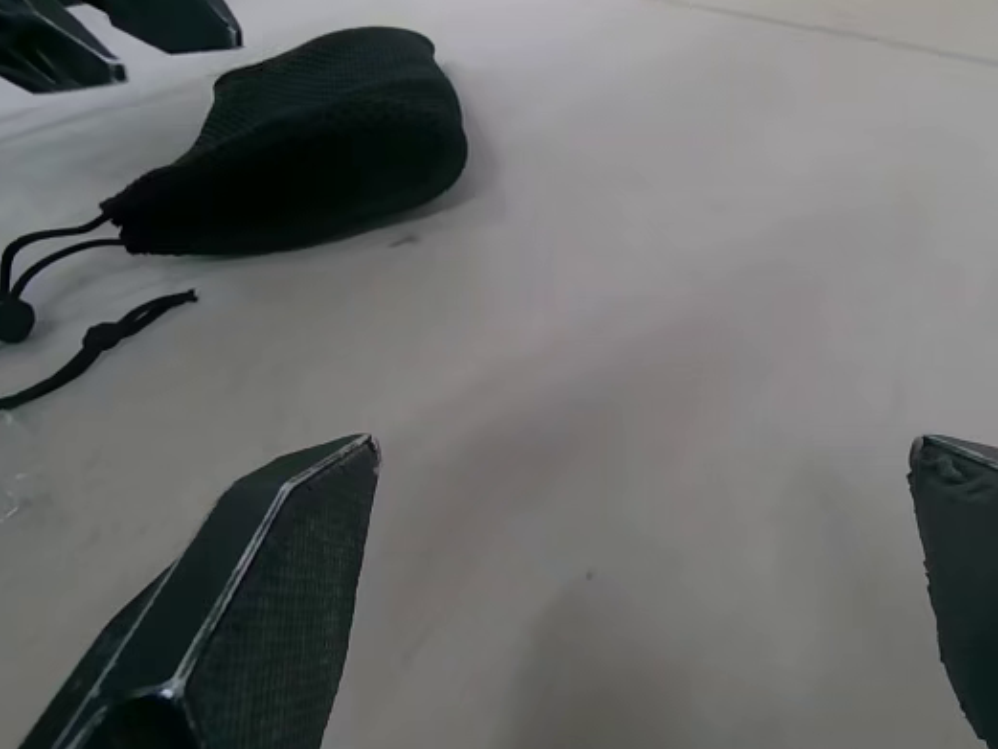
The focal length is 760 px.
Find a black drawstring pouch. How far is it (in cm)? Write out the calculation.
Position in the image: (328, 138)
Edge pixels: (1, 263), (453, 90)
Apparent size = sqrt((453 - 1)**2 + (263 - 90)**2) = 484 px
Actual size ~ 15.5 cm
Distance from the camera = focal length * actual size / apparent size = 760 * 15.5 / 484 = 24.3 cm
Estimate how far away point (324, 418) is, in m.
0.169
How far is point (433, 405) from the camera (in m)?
0.167
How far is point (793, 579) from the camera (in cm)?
12.3
